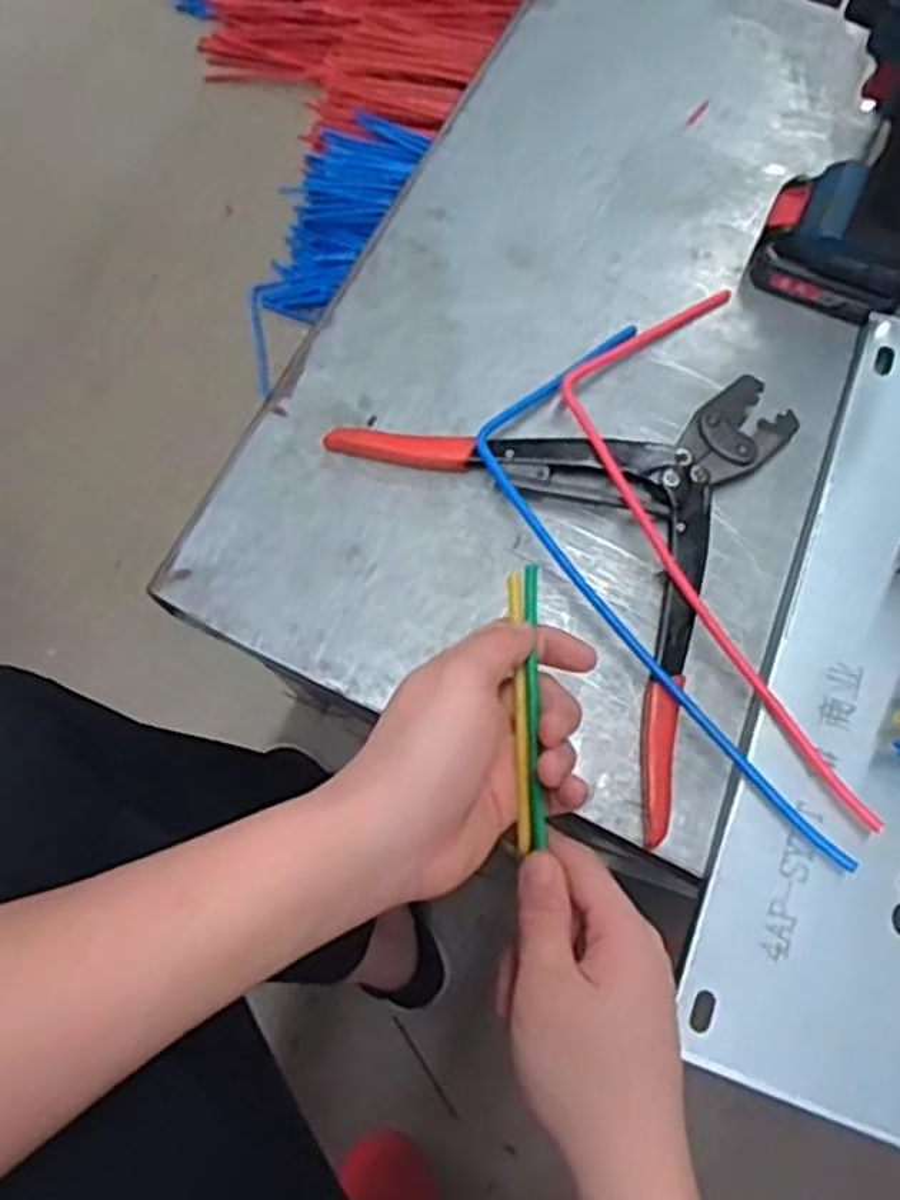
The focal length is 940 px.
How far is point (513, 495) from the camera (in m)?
0.522
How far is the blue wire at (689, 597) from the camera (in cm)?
51.0
